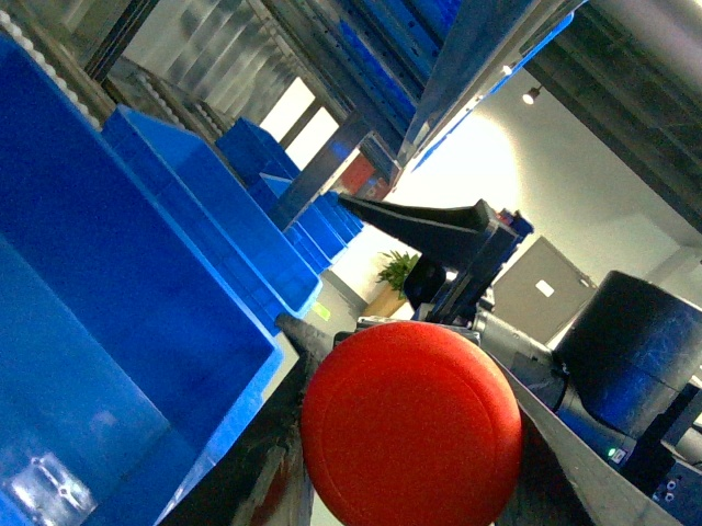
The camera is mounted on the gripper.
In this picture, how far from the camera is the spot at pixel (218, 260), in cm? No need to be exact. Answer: Estimated at 66cm.
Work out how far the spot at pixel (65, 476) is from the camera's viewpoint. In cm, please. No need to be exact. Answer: Close to 38cm.
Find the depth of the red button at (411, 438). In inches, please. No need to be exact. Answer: It's 3in away.
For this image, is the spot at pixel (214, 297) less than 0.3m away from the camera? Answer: No
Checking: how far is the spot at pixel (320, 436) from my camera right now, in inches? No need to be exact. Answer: It's 3in away.
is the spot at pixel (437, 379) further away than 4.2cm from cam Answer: Yes
